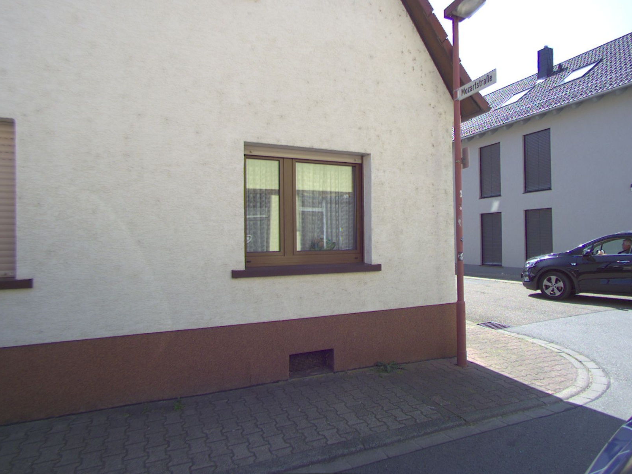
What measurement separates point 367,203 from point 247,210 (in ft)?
4.86

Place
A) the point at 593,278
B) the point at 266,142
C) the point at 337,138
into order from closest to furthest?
the point at 266,142 < the point at 337,138 < the point at 593,278

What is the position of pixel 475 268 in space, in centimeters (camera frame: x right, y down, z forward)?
(724, 137, 1770)

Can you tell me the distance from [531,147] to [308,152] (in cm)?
1372

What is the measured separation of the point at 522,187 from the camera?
1544 centimetres

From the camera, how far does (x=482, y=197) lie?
1729 centimetres

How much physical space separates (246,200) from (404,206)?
199 centimetres

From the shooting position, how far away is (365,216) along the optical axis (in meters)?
4.89

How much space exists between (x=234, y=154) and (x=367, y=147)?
64.8 inches

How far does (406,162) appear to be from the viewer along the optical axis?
16.4 ft

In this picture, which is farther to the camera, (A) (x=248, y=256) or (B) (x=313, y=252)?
(B) (x=313, y=252)

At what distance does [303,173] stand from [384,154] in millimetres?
1021

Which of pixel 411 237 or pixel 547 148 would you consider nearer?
pixel 411 237

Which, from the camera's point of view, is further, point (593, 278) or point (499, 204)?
point (499, 204)

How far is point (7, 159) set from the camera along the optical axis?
3458 millimetres

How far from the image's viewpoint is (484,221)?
17.3m

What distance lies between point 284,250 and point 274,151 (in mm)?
1089

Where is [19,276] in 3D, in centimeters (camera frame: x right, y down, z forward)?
(-250, 32, 333)

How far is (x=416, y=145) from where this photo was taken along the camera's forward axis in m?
5.07

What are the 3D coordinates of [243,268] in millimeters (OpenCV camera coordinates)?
(-754, 317, 4118)

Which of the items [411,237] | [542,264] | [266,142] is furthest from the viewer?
[542,264]

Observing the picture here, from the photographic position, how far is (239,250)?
4097mm

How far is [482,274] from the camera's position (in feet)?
53.0
